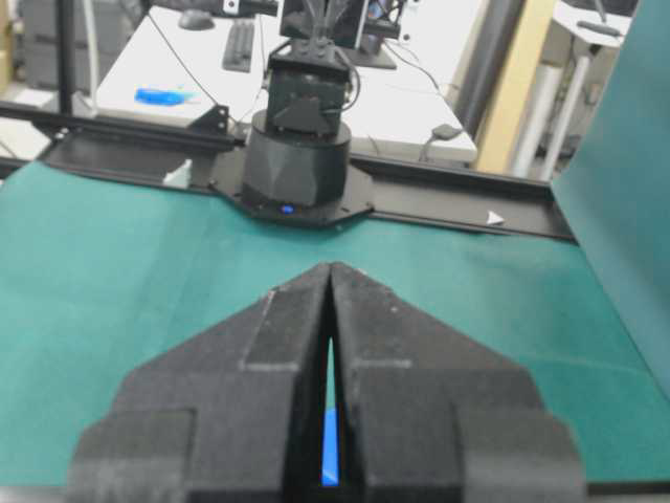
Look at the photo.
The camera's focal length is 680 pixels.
1. how far away is the point at x=166, y=221 from the camera in this shot
Answer in centimetres.
Roughly 76.3 centimeters.
2. Which has the lower depth value, the point at x=184, y=96 or the point at x=32, y=305?
The point at x=32, y=305, it seems.
3. Does the point at x=638, y=145 or the point at x=164, y=304 sit farther from the camera?
The point at x=638, y=145 lies farther out.
4. What distance separates the point at x=166, y=221 from the point at x=32, y=305? Answer in centimetres.
Estimated: 20.0 centimeters.
5. Please tell me the depth of the point at x=118, y=302 as seen from the camera. Answer in centimetres.
Roughly 62.4 centimeters.
